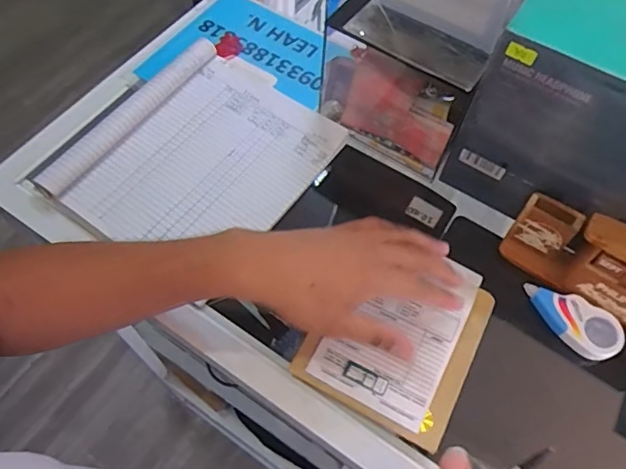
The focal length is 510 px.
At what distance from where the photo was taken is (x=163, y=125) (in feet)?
1.77

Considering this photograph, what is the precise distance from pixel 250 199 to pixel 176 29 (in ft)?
0.85

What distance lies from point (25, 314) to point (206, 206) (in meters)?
0.19

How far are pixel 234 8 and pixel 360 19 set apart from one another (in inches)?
9.91

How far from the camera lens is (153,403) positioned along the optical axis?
1.31 meters

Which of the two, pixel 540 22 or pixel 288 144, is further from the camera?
pixel 288 144

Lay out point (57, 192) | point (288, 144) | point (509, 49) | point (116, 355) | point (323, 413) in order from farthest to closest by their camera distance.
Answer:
point (116, 355)
point (323, 413)
point (288, 144)
point (57, 192)
point (509, 49)

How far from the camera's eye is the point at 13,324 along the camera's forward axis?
380 millimetres

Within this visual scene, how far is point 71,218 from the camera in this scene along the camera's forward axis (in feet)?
1.61

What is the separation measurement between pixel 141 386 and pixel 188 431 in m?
0.17

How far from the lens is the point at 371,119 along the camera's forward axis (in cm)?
54.0

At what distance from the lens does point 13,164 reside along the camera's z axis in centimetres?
51.4

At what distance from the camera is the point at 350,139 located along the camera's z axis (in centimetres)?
55.4

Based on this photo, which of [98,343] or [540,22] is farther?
[98,343]

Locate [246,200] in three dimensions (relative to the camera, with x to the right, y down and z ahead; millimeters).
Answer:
(-69, -35, 525)

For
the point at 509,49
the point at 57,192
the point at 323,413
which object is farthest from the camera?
the point at 323,413

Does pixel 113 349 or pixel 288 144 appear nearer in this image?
pixel 288 144

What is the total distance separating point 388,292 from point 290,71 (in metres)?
0.34

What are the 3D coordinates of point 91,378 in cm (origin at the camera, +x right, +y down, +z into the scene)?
(-57.9, 37.6, 132.8)

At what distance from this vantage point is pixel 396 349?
1.336ft

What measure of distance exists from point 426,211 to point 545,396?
0.44 metres

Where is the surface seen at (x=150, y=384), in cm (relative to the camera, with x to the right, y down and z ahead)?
(-42.2, 38.9, 131.8)

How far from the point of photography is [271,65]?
0.61 meters
